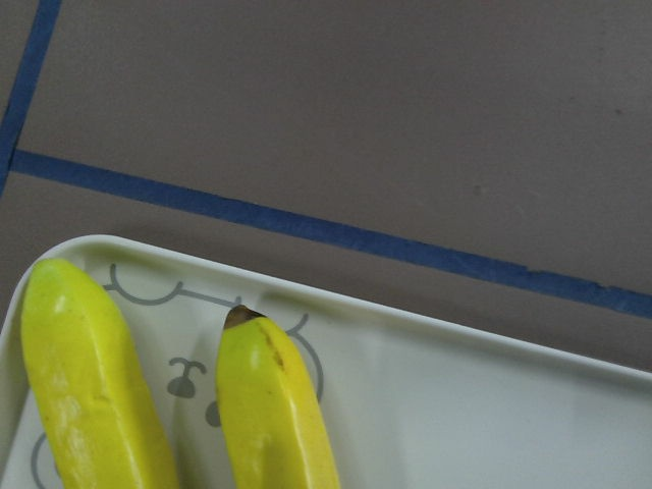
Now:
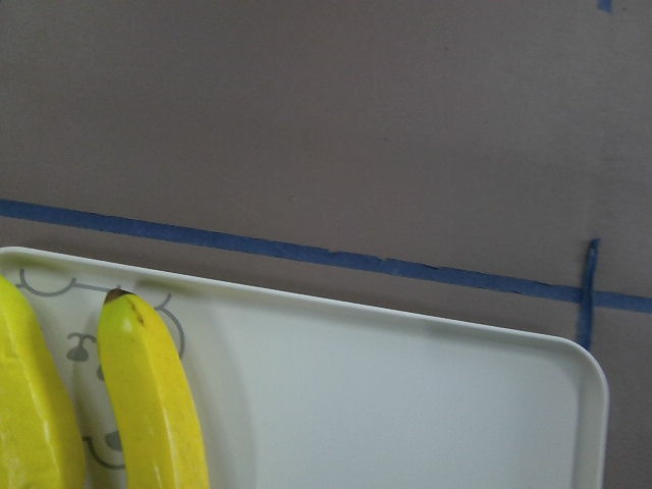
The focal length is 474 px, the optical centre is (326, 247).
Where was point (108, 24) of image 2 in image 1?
out of view
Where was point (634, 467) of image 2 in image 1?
out of view
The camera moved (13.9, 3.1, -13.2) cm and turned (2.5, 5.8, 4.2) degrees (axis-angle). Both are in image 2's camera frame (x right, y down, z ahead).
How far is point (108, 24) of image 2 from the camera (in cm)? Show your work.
In image 1: out of view, so can't triangulate
Depth by eye ~ 30.5 cm
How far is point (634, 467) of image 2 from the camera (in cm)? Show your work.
In image 1: out of view, so can't triangulate
Depth by eye ~ 29.3 cm
